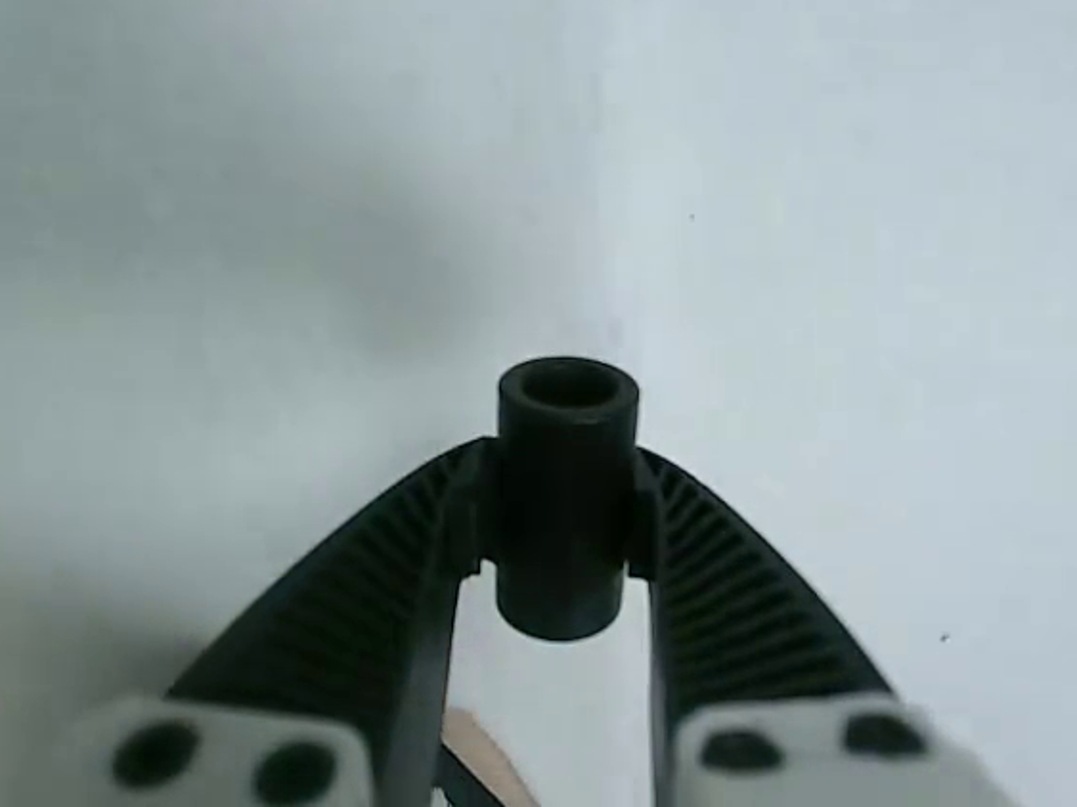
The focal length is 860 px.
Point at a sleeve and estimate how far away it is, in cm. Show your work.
Position in the image: (569, 415)
Endpoints: (561, 641), (571, 358)
Size in the image = √((571 − 561)² + (641 − 358)²) = 283 px
True size ≈ 4.3 cm
Distance = focal length × true size / size in the image = 860 × 4.3 / 283 = 13.1 cm
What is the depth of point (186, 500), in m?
0.177
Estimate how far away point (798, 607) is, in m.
0.096
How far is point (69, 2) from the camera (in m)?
0.149
